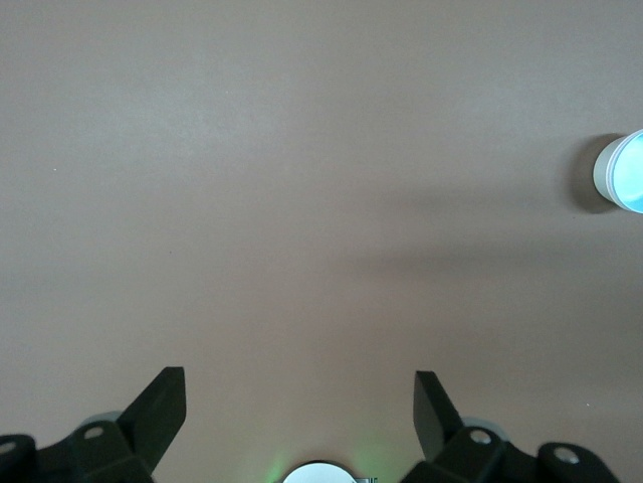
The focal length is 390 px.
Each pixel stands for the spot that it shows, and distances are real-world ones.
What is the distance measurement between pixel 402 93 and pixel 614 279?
448 mm

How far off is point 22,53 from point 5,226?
253 mm

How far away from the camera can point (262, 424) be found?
0.664 meters

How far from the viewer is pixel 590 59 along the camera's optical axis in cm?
55.3

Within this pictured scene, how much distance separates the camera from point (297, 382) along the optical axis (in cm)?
64.9

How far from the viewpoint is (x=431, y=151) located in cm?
57.7

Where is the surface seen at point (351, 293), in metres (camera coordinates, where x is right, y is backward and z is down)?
(0.042, -0.619, 0.075)

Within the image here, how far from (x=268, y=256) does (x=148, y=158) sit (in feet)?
0.752

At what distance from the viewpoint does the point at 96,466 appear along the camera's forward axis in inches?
3.69

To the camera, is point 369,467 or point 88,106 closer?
point 88,106

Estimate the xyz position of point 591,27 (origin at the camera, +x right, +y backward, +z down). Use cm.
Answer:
(37.5, -54.4, -30.7)

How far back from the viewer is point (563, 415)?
66.3 centimetres

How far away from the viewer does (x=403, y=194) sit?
1.934 feet

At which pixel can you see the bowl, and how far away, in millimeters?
(624,173), 544 millimeters

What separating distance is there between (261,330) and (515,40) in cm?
57.3

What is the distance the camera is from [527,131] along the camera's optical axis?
0.572 metres

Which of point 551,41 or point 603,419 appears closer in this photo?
point 551,41

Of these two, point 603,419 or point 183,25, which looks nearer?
point 183,25
